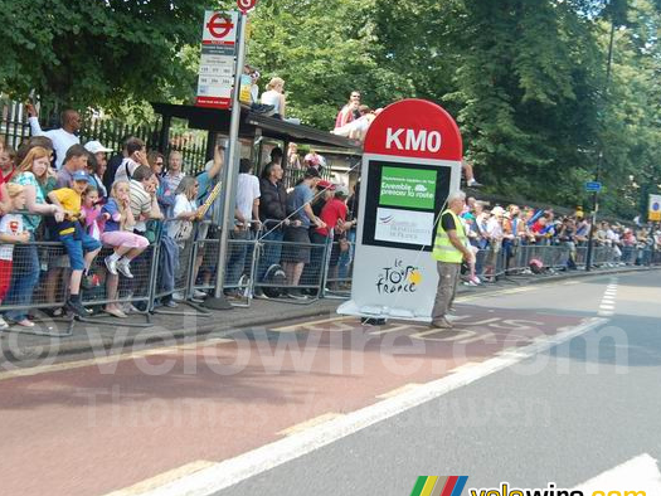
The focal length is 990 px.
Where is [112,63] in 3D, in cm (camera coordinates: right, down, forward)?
(-357, -302, 1606)

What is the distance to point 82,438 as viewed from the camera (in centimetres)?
602

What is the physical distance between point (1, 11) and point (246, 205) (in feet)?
14.2

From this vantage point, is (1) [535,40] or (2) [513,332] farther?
(1) [535,40]

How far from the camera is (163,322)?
36.0 feet

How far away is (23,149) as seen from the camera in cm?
1011

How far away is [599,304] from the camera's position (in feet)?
67.0

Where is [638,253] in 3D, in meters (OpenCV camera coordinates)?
(16.65, 0.30, 53.71)

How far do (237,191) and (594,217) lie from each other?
28675 mm

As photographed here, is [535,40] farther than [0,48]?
Yes

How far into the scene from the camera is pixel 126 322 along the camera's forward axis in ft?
34.7

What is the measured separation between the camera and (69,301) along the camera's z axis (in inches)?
395

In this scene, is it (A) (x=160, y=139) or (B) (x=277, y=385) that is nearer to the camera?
(B) (x=277, y=385)

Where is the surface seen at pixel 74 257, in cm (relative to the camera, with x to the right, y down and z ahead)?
(-258, 10, 995)

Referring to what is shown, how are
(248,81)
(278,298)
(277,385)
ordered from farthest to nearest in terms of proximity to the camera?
(278,298) > (248,81) > (277,385)

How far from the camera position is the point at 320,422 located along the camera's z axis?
22.6ft

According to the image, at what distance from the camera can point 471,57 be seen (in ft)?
109

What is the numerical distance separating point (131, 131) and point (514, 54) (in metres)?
20.1

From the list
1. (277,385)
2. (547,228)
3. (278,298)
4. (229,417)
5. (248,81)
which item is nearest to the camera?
(229,417)

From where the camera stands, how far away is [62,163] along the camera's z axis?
11.6m

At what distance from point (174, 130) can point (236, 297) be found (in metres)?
3.61

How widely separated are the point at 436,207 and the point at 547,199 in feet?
82.5

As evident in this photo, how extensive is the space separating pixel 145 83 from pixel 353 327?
6.19m
